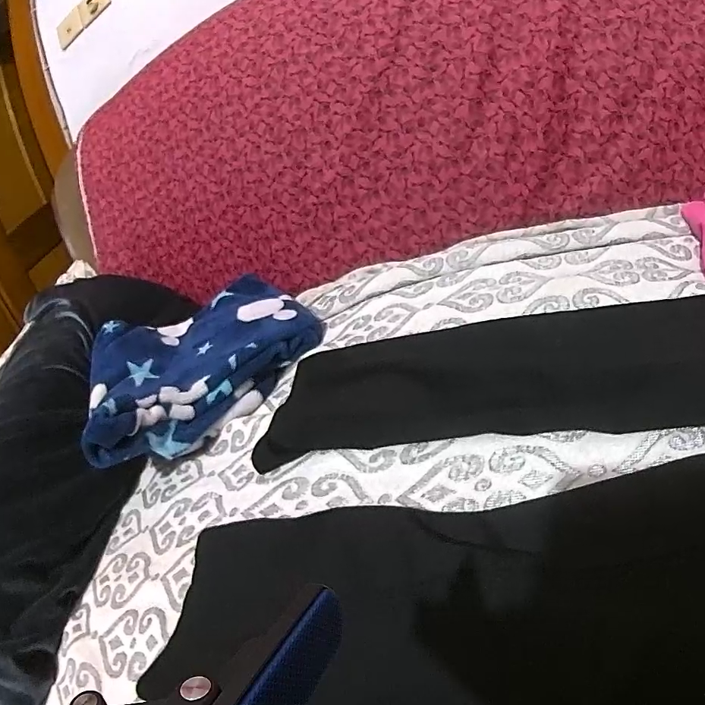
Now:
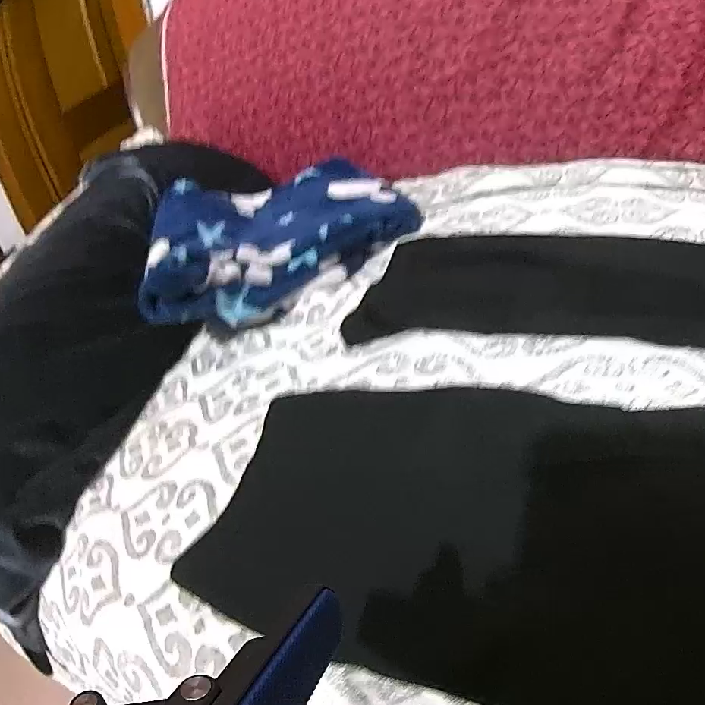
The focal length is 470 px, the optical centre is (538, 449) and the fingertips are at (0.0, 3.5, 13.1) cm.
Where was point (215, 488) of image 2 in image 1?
[165, 614]
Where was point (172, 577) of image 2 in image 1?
[138, 693]
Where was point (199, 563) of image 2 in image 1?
[158, 680]
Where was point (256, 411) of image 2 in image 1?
[192, 542]
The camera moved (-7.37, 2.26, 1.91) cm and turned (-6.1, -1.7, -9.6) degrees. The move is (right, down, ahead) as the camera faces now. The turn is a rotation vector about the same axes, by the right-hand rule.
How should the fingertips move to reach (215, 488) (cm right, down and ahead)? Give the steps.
Same point in image 1: (165, 614)
Lens distortion: too large to triangulate
Depth by eye: about 24.0 cm
Right of the camera: about -20.1 cm
Down from the camera: about 2.4 cm
Offset = (right, down, depth) - fingertips = (-20.1, 2.4, 24.0) - (0.0, 3.5, 13.1) = (-20.1, -1.1, 10.9) cm
Between the fingers? no
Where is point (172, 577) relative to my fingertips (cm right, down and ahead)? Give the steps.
Same point in image 1: (138, 693)
Lens distortion: too large to triangulate
Depth by eye: about 19.4 cm
Right of the camera: about -20.3 cm
Down from the camera: about 7.1 cm
Offset = (right, down, depth) - fingertips = (-20.3, 7.1, 19.4) - (0.0, 3.5, 13.1) = (-20.3, 3.6, 6.3) cm
Between the fingers? no
